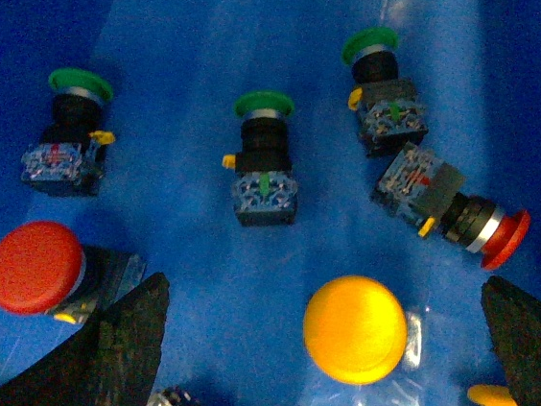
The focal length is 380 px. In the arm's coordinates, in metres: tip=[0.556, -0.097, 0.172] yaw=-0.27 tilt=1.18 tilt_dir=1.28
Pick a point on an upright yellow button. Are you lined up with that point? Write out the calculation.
Upright yellow button: pixel (354, 328)
Going straight down, the gripper lands at: (287, 383)
Offset right in the picture: about 0.020 m
Offset up in the picture: about 0.004 m
Picture right, in the arm's axes = (cos(yaw), sin(yaw)) = (cos(-0.27), sin(-0.27)) = (0.964, -0.267)
Picture up, in the arm's axes = (-sin(yaw), cos(yaw)) = (0.267, 0.964)
Move = offset right * picture right + offset up * picture up = 0.020 * (0.964, -0.267) + 0.004 * (0.267, 0.964) = (0.020, -0.001) m
Goal = tip + move = (0.556, -0.097) + (0.020, -0.001) = (0.576, -0.098) m
Length of the move = sqrt(0.020^2 + (-0.001)^2) = 0.02002 m
Lined up (within 0.02 m)? 0.02002 >= 0.02, so no
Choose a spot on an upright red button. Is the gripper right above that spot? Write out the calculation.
Upright red button: pixel (33, 267)
Going straight down, the gripper lands at: (287, 383)
Offset right in the picture: about -0.111 m
Offset up in the picture: about 0.027 m
Picture right, in the arm's axes = (cos(yaw), sin(yaw)) = (cos(-0.27), sin(-0.27)) = (0.964, -0.267)
Picture up, in the arm's axes = (-sin(yaw), cos(yaw)) = (0.267, 0.964)
Move = offset right * picture right + offset up * picture up = -0.111 * (0.964, -0.267) + 0.027 * (0.267, 0.964) = (-0.100, 0.056) m
Goal = tip + move = (0.556, -0.097) + (-0.100, 0.056) = (0.456, -0.041) m
Length of the move = sqrt((-0.100)^2 + 0.056^2) = 0.115 m
Lined up (within 0.02 m)? 0.115 >= 0.02, so no
